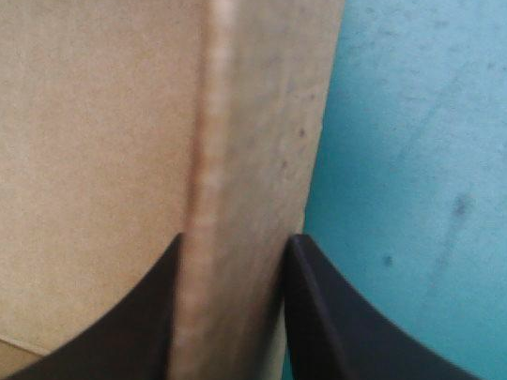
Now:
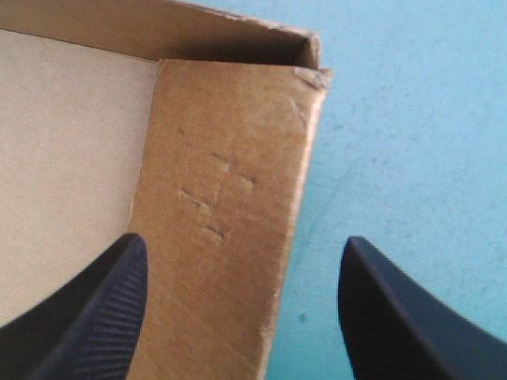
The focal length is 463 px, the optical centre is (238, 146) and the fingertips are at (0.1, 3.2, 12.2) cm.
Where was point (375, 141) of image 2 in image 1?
[494, 39]
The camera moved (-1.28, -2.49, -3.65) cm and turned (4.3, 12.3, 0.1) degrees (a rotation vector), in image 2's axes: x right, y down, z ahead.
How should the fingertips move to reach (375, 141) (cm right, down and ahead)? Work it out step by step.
Match in image 1: (494, 39)
Lens distortion: small
Corrected for the turn = (494, 39) rotated by (-4.3, -12.3, -0.1) degrees = (374, 82)
Parallax in y = 82 - 141 = -59 px
Pixels from centre = 82 - 146 = -64 px
Depth = (focal length * move down - pixels from centre * move ahead) / parallax = (463 * (-2.49) - (-64) * (-3.65)) / (-59) = (-1152.87 - 233.6) / (-59) = -1386.47 / (-59) = 23.5 cm
Right of the camera = (x - centre x) * depth / focal length = (375 - 238) * 23.5 / 463 = 7.0 cm
Down from the camera = (y - centre y) * depth / focal length = (141 - 146) * 23.5 / 463 = -0.3 cm
Offset = (right, down, depth) - fingertips = (7.0, -0.3, 23.5) - (0.1, 3.2, 12.2) = (6.9, -3.5, 11.3) cm
Between the fingers? no
